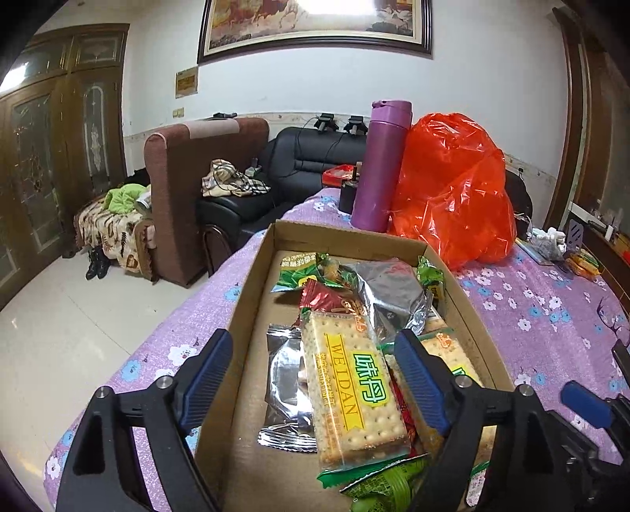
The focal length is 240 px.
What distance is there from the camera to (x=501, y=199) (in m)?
0.265

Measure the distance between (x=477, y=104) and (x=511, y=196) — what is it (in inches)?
27.94

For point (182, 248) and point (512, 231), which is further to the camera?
point (182, 248)

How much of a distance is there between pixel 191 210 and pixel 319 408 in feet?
4.578

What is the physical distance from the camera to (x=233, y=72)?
1558mm

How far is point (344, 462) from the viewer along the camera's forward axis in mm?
83

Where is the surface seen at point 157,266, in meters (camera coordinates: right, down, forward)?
(-1.063, 0.015, 1.388)

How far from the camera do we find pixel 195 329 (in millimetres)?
189

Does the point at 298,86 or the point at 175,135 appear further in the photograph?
the point at 298,86

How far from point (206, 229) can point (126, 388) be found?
128.6 cm

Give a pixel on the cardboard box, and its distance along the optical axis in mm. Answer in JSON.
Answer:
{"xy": [252, 275], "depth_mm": 214}

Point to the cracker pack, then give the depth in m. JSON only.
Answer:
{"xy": [351, 389], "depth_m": 0.116}

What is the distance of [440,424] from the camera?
0.188ft

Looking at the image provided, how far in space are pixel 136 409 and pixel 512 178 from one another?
1.956 meters

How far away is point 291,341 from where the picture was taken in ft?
0.542

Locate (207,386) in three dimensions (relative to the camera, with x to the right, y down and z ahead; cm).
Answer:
(-4.0, 4.5, 7.5)

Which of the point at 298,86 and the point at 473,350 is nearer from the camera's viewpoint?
the point at 473,350

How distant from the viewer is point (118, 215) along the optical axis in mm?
1427

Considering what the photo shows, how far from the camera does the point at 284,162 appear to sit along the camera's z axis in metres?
1.569
